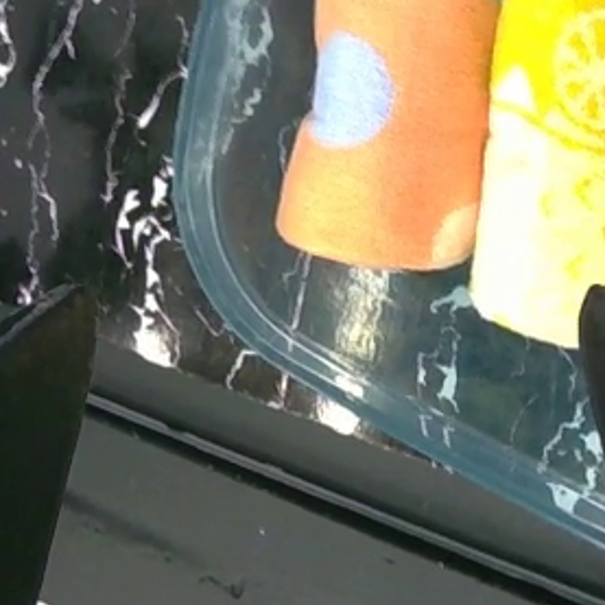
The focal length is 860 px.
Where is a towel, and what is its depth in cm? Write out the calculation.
Position in the image: (383, 180)
Edge pixels: (317, 73), (487, 101)
Size in pixels = √((487 - 317)² + (101 - 73)²) = 172 px
Real size ≈ 6.5 cm
Distance from the camera = focal length · real size / size in pixels = 860 · 6.5 / 172 = 32.5 cm
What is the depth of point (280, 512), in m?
0.42
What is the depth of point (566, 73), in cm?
27.6
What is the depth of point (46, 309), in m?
0.13
